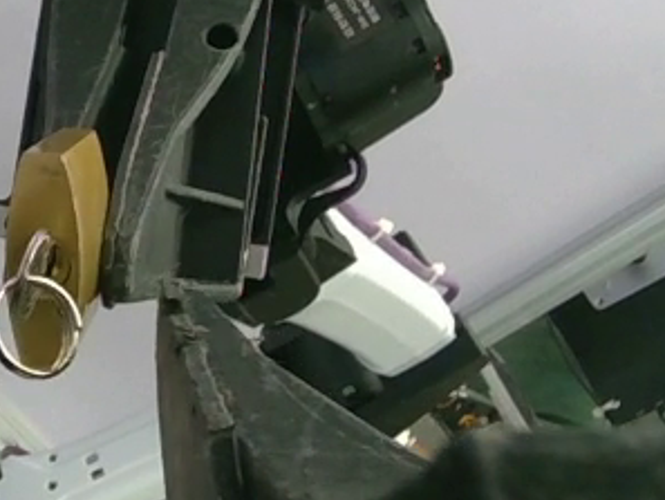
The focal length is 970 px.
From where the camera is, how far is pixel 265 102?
272 millimetres

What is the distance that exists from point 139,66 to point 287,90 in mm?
53

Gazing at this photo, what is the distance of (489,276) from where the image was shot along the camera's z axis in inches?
37.26

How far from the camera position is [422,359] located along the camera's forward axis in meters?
0.603

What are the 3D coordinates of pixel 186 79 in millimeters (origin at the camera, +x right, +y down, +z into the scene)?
(-33, -39, 218)

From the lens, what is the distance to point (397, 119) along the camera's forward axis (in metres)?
0.370

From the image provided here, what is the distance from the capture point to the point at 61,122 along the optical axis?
0.212 m

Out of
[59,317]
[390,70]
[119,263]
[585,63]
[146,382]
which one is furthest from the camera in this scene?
[146,382]

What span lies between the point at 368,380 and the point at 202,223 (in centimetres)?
38.0

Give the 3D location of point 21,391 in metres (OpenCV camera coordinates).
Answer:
(-0.309, 0.144, 0.942)

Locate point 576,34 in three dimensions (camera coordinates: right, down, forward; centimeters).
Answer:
(19.6, -18.0, 85.8)

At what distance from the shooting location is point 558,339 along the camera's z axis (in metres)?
1.082

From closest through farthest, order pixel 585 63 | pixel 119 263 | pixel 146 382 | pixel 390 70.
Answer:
pixel 119 263 → pixel 390 70 → pixel 585 63 → pixel 146 382

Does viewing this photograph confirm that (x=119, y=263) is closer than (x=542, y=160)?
Yes

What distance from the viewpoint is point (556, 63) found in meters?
0.865

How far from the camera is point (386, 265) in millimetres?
516

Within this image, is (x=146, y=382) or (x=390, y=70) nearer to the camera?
(x=390, y=70)

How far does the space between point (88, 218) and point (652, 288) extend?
96.4cm

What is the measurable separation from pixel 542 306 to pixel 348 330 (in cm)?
44.6

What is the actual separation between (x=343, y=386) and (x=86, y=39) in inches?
16.61

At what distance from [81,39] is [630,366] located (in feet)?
3.021

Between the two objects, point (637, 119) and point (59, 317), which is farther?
point (637, 119)

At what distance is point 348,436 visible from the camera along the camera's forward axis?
8.2cm
